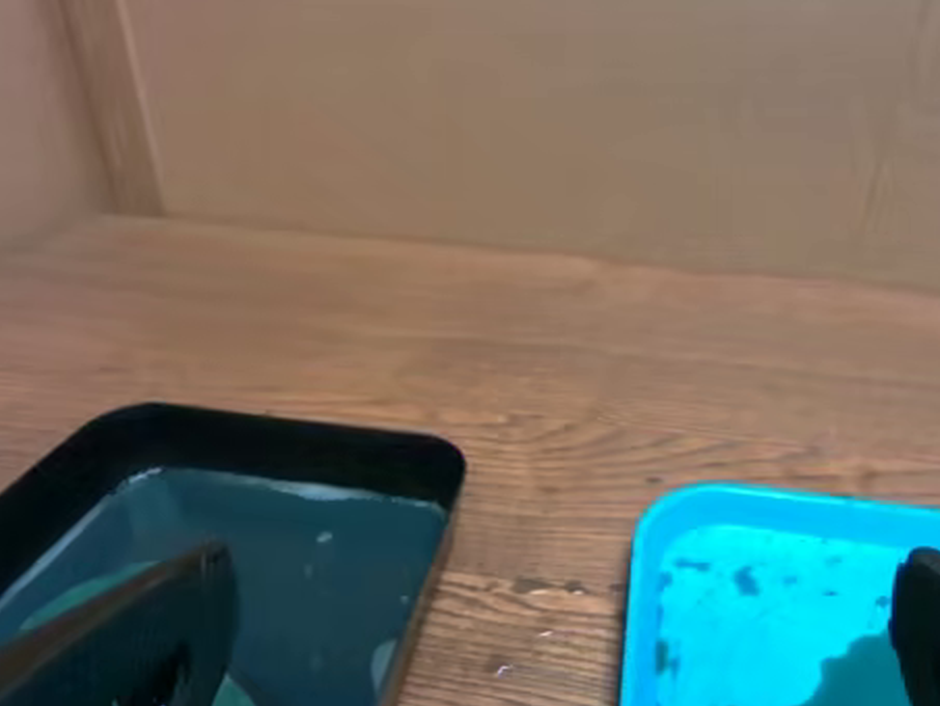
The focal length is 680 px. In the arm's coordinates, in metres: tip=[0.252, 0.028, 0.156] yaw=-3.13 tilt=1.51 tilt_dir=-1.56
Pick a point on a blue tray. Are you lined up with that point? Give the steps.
Blue tray: at (731, 526)
Spot straight below the gripper: below the picture
Offset right in the picture ≈ 0.090 m
Offset up in the picture ≈ 0.176 m
Picture right, in the arm's axes = (cos(yaw), sin(yaw)) = (cos(-3.13), sin(-3.13)) = (-1.000, -0.012)
Picture up, in the arm's axes = (-sin(yaw), cos(yaw)) = (0.012, -1.000)
Move = offset right * picture right + offset up * picture up = 0.090 * (-1.000, -0.012) + 0.176 * (0.012, -1.000) = (-0.088, -0.177) m
New position = tip + move = (0.252, 0.028) + (-0.088, -0.177) = (0.164, -0.149) m
Distance to move = sqrt((-0.088)^2 + (-0.177)^2) = 0.198 m
Lined up (within 0.02 m)? 0.198 >= 0.02, so no
